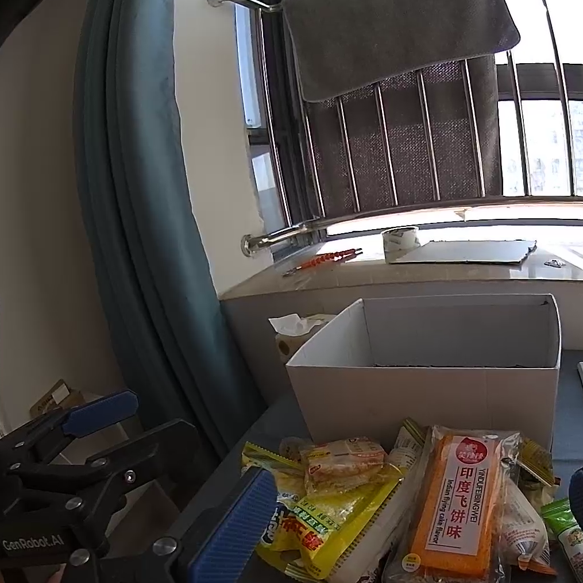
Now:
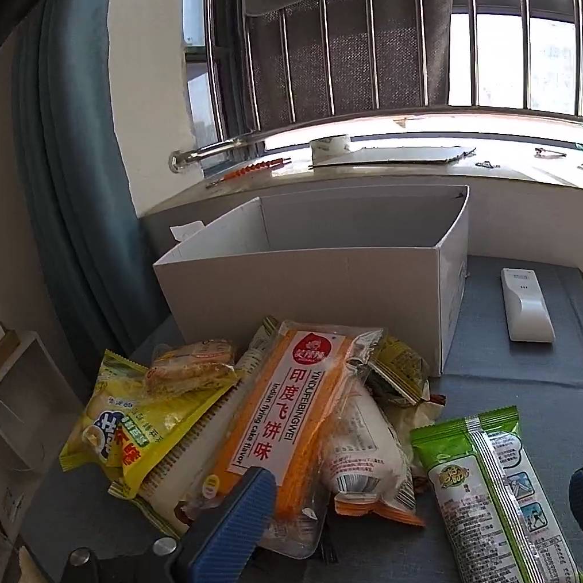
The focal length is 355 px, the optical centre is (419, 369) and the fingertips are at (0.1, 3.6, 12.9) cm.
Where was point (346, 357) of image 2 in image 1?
[498, 456]
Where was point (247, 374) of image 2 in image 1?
[407, 470]
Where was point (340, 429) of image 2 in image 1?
[504, 510]
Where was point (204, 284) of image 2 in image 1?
[339, 387]
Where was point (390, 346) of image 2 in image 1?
[526, 445]
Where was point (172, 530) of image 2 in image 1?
out of view
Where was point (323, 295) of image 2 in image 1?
[461, 404]
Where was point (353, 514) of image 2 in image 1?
[522, 569]
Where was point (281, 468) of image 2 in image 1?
[474, 543]
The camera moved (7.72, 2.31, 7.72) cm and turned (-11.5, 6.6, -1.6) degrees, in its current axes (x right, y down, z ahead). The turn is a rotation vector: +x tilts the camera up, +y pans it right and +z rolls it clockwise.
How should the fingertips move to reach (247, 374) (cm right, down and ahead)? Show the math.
In image 1: (407, 470)
Lens distortion: too large to triangulate
Depth ~ 24.1 cm
Right of the camera ~ -12.7 cm
Down from the camera ~ 0.4 cm
From the fingertips = (right, down, depth) - fingertips = (-12.7, 0.4, 24.1) - (0.1, 3.6, 12.9) = (-12.8, -3.2, 11.2) cm
If I closed now, would that point be between the fingertips? no
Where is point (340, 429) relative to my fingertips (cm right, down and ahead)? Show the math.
In image 1: (504, 510)
Lens distortion: too large to triangulate
Depth ~ 19.5 cm
Right of the camera ~ -4.5 cm
Down from the camera ~ 3.4 cm
From the fingertips = (right, down, depth) - fingertips = (-4.5, 3.4, 19.5) - (0.1, 3.6, 12.9) = (-4.6, -0.2, 6.6) cm
If I closed now, would that point be between the fingertips? no
